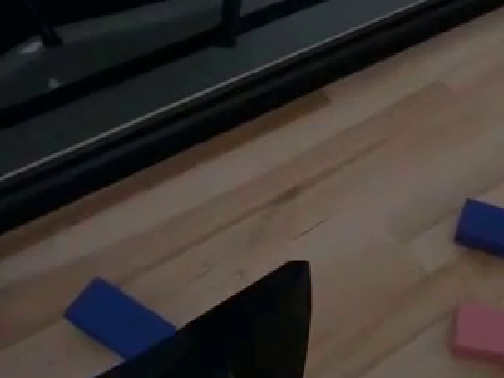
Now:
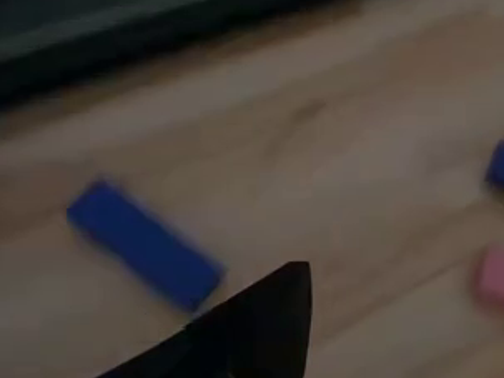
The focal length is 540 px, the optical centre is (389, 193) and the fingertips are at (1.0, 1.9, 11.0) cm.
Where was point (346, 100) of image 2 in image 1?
[320, 182]
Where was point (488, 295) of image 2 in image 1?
[465, 350]
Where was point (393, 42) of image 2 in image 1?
[361, 123]
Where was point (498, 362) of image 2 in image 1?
out of view
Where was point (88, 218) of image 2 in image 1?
[83, 319]
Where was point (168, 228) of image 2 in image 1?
[162, 316]
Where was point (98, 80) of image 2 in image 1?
[96, 190]
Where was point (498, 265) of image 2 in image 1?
[472, 320]
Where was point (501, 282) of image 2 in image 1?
[477, 336]
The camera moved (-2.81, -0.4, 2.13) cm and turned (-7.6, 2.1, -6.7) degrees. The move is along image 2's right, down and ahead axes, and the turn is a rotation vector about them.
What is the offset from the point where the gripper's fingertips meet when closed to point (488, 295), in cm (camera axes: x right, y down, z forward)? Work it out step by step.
Match in image 1: (465, 350)
Lens distortion: small
Corrected for the turn = (465, 350) rotated by (7.6, -2.1, 6.7) degrees = (429, 281)
Disparity in x = 429 - 488 = -59 px
Pixels from centre = 429 - 389 = 40 px
Depth = (focal length · move right - pixels from centre · move ahead) / disparity = (540 · (-2.81) - 40 · 2.13) / (-59) = (-1517.4 - 85.2) / (-59) = -1602.6 / (-59) = 27.2 cm
Right of the camera = (x - centre x) · depth / focal length = (488 - 389) · 27.2 / 540 = 5.0 cm
Down from the camera = (y - centre y) · depth / focal length = (295 - 193) · 27.2 / 540 = 5.1 cm
Offset = (right, down, depth) - fingertips = (5.0, 5.1, 27.2) - (1.0, 1.9, 11.0) = (4.0, 3.2, 16.2) cm
Between the fingers? no
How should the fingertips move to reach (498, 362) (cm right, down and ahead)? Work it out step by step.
Match in image 1: out of view, so can't triangulate
Depth ≈ 26.3 cm
Right of the camera = (x - centre x) · depth / focal length = (498 - 389) · 26.3 / 540 = 5.3 cm
Down from the camera = (y - centre y) · depth / focal length = (362 - 193) · 26.3 / 540 = 8.2 cm
Offset = (right, down, depth) - fingertips = (5.3, 8.2, 26.3) - (1.0, 1.9, 11.0) = (4.3, 6.3, 15.3) cm
Between the fingers? no
